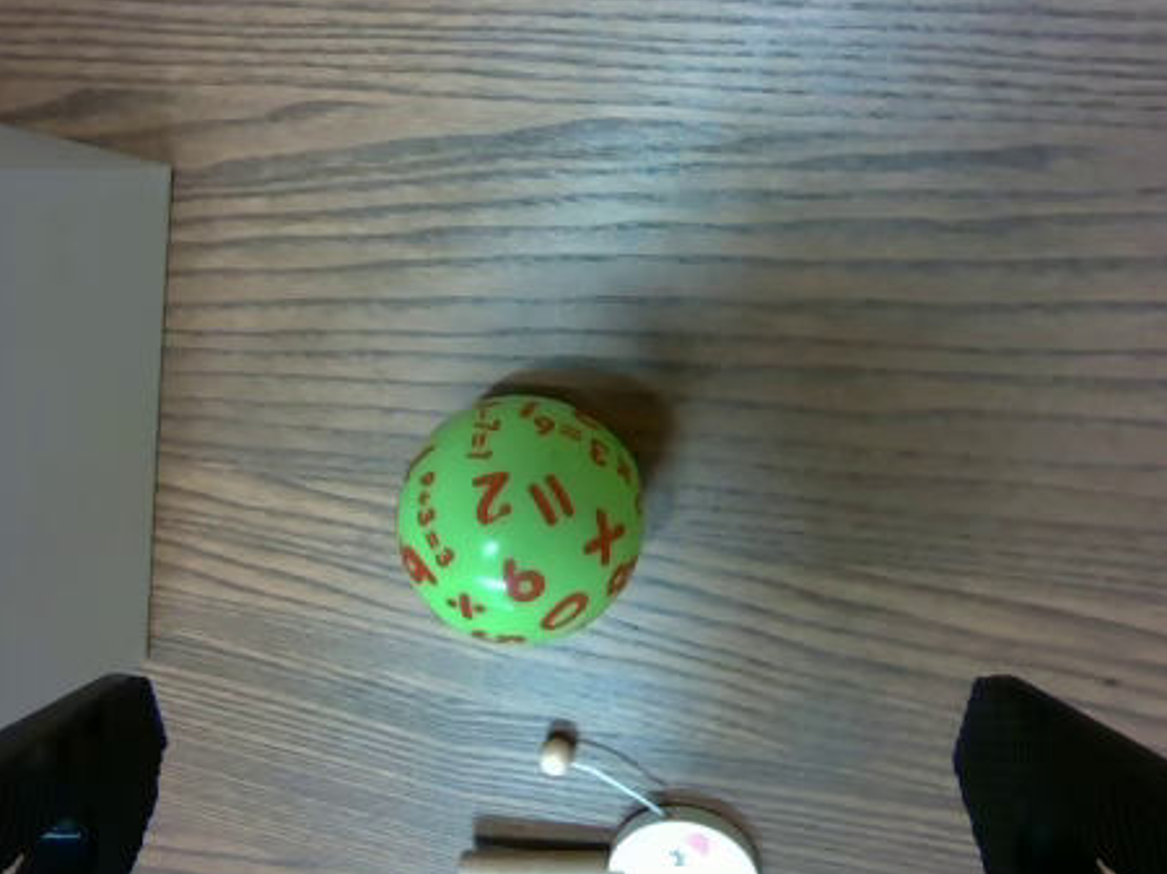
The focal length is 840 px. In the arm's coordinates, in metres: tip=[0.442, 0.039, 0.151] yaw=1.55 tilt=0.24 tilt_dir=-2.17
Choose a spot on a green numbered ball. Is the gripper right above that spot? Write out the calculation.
Green numbered ball: pixel (522, 481)
Spot straight below the gripper: (659, 381)
Offset right in the image: about -0.027 m
Offset up in the image: about -0.011 m
Image right, in the arm's axes = (cos(yaw), sin(yaw)) = (cos(1.55), sin(1.55)) = (0.021, 1.000)
Image up, in the arm's axes = (-sin(yaw), cos(yaw)) = (-1.000, 0.021)
Move = offset right * image right + offset up * image up = -0.027 * (0.021, 1.000) + (-0.011) * (-1.000, 0.021) = (0.010, -0.027) m
New position = tip + move = (0.442, 0.039) + (0.010, -0.027) = (0.452, 0.012) m
Distance to move = sqrt(0.010^2 + (-0.027)^2) = 0.029 m
Lined up (within 0.02 m)? 0.029 >= 0.02, so no
